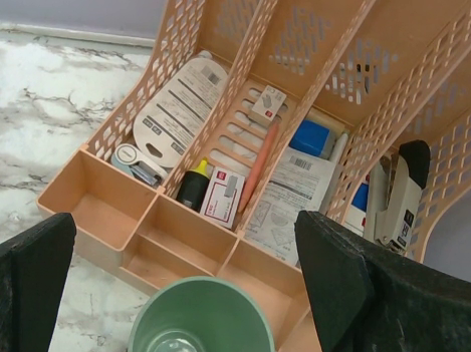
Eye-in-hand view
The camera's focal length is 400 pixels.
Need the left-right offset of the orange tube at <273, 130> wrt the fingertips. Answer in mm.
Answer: Right: 101 millimetres.
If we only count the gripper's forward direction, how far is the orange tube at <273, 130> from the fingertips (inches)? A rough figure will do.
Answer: Roughly 11 inches.
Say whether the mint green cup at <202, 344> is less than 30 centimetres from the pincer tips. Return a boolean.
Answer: True
